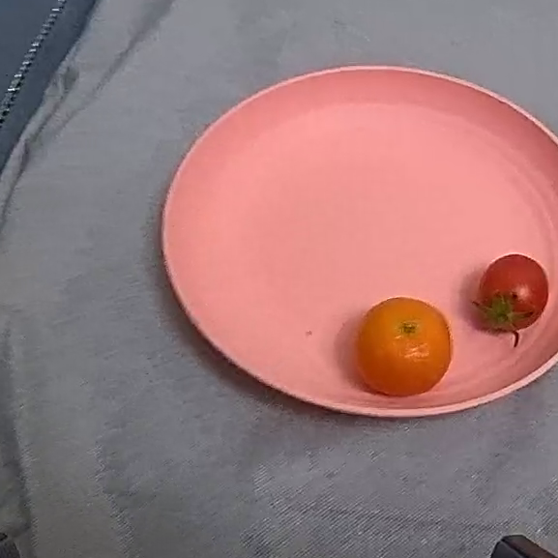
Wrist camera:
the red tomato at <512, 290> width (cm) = 3
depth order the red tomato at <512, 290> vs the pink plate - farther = pink plate
